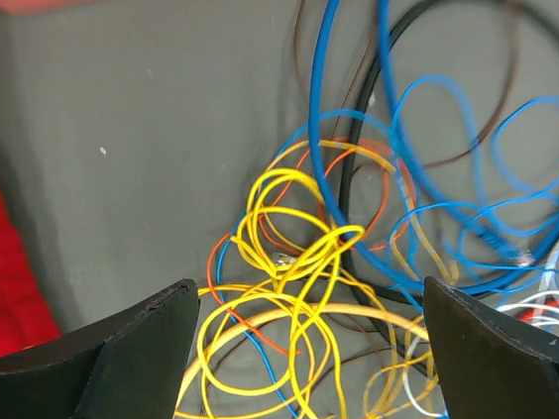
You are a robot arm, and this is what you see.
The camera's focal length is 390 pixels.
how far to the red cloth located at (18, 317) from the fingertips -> Measured at the fingertips, my distance to the red cloth located at (18, 317) is 5.9 inches.
